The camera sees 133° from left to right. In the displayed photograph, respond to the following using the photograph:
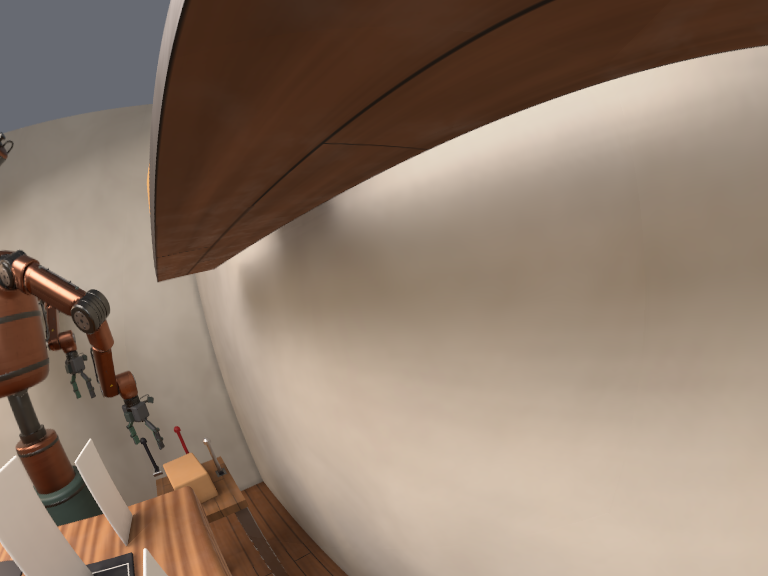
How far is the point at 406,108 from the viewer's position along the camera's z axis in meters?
0.13

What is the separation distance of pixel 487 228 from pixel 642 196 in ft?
0.42

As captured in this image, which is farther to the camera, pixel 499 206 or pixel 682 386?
pixel 499 206

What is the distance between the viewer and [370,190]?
0.36 metres

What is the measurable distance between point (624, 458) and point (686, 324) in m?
0.12

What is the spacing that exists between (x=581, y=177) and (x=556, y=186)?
0.02 m

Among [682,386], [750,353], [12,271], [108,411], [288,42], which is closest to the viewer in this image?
[288,42]

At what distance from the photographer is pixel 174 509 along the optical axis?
571mm

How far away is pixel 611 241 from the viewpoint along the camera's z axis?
7.33 inches

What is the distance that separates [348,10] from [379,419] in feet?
1.57

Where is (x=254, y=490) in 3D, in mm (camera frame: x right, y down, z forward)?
(-786, 1229, 1651)

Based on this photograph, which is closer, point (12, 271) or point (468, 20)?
point (468, 20)

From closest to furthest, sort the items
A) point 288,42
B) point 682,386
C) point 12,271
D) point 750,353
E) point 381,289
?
point 288,42 → point 750,353 → point 682,386 → point 381,289 → point 12,271

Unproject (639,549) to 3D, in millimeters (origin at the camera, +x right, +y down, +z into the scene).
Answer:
(244, 250, 178)

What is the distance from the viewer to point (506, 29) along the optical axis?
75 mm

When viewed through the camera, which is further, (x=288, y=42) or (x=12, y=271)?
(x=12, y=271)

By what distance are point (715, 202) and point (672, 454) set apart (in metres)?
0.18

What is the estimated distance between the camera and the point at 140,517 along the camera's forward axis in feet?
1.71

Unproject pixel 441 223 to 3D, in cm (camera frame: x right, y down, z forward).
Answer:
(5.3, -5.9, 29.8)

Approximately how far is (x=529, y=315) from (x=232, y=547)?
176.6 centimetres

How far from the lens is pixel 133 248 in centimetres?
139.5

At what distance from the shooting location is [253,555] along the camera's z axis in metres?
1.11

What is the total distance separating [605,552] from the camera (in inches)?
8.16
